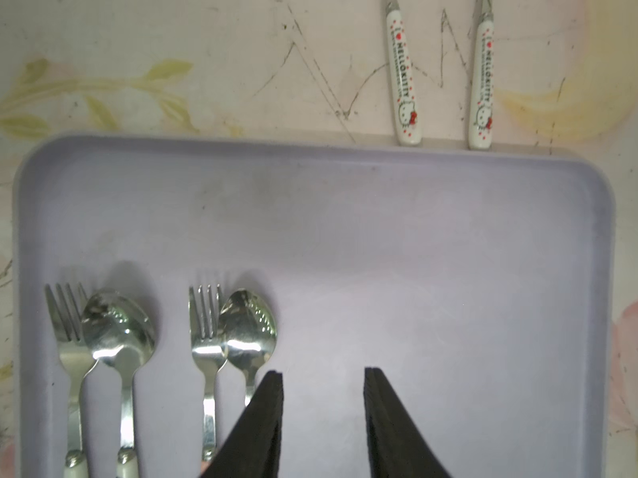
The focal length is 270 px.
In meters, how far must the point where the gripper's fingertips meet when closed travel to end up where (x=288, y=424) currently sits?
0.110

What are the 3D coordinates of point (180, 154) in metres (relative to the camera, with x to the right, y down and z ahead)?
(-0.086, -0.049, 0.168)

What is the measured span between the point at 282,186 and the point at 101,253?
0.116 metres

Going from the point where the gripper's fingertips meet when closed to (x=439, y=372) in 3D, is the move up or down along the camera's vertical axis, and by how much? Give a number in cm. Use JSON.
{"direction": "down", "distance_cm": 3.9}

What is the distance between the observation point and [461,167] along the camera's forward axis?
0.184 m

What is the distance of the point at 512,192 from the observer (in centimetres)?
18.8

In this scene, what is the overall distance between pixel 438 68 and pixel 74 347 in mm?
286

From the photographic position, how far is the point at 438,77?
181 mm

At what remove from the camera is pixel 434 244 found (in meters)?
0.185

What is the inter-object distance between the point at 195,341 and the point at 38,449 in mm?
105

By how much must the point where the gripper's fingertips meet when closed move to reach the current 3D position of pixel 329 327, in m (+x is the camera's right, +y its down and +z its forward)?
(0.005, 0.007, 0.085)

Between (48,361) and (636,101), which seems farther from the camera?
(636,101)

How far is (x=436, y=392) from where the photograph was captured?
189 mm

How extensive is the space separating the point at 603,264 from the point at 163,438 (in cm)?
32.6

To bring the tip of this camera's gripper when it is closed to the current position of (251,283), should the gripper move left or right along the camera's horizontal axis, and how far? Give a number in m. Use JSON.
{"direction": "left", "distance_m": 0.046}

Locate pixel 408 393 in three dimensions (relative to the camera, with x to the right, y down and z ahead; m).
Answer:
(0.063, 0.101, 0.188)

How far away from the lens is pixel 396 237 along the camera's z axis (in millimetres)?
182

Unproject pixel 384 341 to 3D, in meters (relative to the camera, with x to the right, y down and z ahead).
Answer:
(0.045, 0.066, 0.185)

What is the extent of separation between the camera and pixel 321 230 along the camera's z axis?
178 mm

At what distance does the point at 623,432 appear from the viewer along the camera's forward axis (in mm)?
205

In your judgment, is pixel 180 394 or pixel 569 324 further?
pixel 569 324

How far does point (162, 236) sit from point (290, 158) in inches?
3.62

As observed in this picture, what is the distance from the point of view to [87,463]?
0.169 meters

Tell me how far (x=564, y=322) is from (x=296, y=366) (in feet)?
0.651
